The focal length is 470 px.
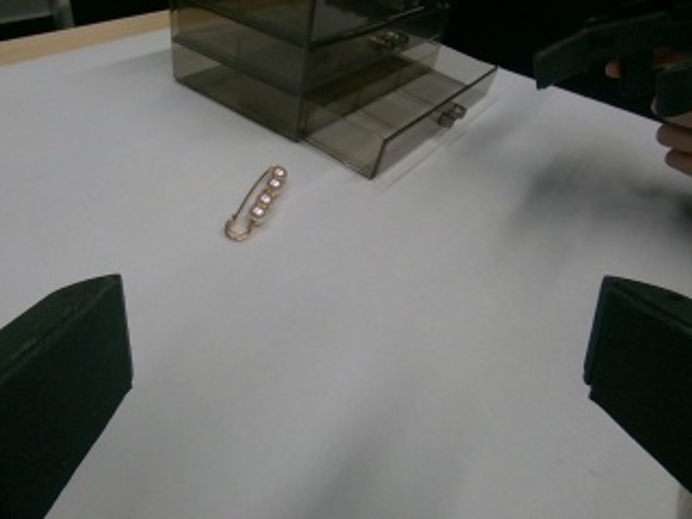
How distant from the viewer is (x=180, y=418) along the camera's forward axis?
0.603 feet

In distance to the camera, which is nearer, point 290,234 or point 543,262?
point 290,234

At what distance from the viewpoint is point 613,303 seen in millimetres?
75

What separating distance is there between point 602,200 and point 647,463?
0.219m

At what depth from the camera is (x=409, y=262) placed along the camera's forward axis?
10.96 inches

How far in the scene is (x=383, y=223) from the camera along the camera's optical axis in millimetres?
300

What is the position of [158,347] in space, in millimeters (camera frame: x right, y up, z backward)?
(-84, -39, -205)

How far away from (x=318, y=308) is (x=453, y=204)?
141mm

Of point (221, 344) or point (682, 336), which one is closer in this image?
point (682, 336)

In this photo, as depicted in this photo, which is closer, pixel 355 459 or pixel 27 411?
pixel 27 411

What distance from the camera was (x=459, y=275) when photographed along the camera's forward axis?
27.9 cm

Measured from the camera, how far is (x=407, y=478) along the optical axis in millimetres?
185

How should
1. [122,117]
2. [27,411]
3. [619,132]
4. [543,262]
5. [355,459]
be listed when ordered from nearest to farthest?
[27,411] < [355,459] < [543,262] < [122,117] < [619,132]

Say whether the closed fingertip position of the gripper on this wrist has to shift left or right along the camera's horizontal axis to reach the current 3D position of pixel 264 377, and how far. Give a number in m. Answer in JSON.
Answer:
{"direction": "left", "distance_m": 0.038}

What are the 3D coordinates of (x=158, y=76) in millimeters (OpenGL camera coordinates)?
(-159, 155, -386)

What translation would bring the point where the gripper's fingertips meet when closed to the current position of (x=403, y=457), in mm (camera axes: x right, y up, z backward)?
(21, -73, -77)

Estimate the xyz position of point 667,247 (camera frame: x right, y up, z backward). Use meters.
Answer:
(0.222, 0.008, -0.339)

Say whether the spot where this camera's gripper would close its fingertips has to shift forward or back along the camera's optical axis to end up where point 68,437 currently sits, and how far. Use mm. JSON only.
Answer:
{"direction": "back", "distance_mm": 46}

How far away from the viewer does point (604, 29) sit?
30.3 centimetres

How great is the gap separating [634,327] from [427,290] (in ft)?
0.636

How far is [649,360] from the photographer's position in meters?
0.069

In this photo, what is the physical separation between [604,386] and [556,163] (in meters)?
0.367

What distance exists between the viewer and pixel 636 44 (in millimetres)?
302

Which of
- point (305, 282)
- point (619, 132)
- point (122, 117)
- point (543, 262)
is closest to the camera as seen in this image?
point (305, 282)

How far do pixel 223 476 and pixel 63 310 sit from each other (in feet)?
0.408

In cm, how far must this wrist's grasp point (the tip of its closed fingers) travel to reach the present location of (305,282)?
13.9

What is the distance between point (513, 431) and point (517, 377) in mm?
30
